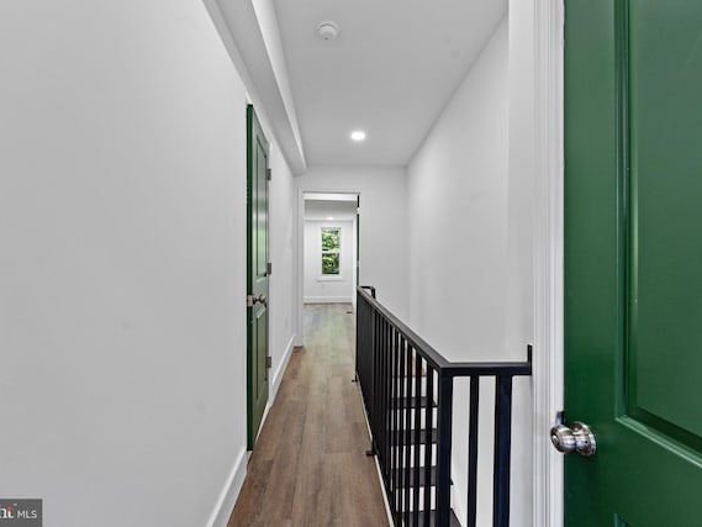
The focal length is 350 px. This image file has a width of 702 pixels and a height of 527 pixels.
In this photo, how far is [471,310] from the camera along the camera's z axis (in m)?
2.35

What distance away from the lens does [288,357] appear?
13.7ft

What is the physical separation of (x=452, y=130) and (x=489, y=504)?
2574mm

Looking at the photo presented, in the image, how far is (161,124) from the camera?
104 centimetres

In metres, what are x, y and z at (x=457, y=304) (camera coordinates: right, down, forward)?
(0.82, 0.31, 2.66)

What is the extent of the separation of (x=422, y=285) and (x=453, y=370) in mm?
3004

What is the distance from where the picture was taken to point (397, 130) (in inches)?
143

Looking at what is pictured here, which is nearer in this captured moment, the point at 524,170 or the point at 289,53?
the point at 524,170

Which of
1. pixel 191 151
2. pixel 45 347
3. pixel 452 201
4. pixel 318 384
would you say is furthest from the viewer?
pixel 318 384

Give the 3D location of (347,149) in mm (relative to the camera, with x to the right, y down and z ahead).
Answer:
(-46, -1408, 4281)

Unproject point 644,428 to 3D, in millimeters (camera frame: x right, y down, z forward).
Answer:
(516, 290, 605)

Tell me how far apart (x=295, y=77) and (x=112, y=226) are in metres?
2.23

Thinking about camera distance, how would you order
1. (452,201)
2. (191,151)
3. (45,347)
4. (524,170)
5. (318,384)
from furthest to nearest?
(318,384)
(452,201)
(191,151)
(524,170)
(45,347)

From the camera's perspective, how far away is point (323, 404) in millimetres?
3047

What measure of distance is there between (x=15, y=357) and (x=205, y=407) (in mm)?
951

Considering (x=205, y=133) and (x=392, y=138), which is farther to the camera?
(x=392, y=138)

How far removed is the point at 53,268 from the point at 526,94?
122cm

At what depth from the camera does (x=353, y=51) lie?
7.36 ft

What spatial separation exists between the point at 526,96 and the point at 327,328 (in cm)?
569

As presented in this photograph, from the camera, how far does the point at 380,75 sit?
256 cm

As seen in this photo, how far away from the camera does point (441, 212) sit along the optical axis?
318cm

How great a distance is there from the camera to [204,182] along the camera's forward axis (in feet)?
4.63
